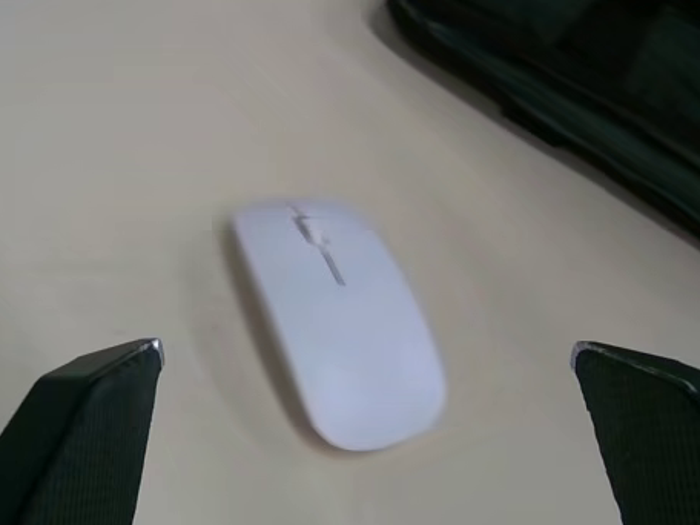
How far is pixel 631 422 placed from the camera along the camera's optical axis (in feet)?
0.283

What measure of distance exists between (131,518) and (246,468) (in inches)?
3.64

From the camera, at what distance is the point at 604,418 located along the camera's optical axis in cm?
9.5

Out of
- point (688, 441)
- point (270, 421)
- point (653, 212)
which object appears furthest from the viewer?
point (653, 212)

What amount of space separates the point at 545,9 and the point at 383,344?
22.8cm

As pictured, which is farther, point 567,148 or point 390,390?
point 567,148

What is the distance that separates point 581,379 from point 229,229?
16.2cm

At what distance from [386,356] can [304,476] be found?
0.051 m

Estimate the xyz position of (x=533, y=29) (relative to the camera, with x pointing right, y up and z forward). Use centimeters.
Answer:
(9.6, 12.1, 33.1)

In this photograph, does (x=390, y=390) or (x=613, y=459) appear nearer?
(x=613, y=459)

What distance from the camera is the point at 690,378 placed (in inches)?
3.04

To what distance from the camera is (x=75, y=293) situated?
0.652 ft

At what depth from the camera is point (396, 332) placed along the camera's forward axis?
21.3cm

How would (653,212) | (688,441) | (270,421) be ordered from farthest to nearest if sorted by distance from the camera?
(653,212), (270,421), (688,441)

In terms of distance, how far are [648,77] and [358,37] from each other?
0.520 feet

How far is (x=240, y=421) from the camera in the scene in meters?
0.183

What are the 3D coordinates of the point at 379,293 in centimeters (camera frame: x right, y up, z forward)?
(1.1, -1.2, 22.2)

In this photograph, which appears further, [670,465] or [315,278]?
[315,278]

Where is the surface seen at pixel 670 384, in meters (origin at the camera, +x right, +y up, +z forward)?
(0.040, -0.015, 0.077)

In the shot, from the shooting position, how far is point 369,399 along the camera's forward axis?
0.195m

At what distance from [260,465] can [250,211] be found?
4.10 inches

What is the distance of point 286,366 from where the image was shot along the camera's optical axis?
7.90 inches

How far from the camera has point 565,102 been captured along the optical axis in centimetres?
32.7
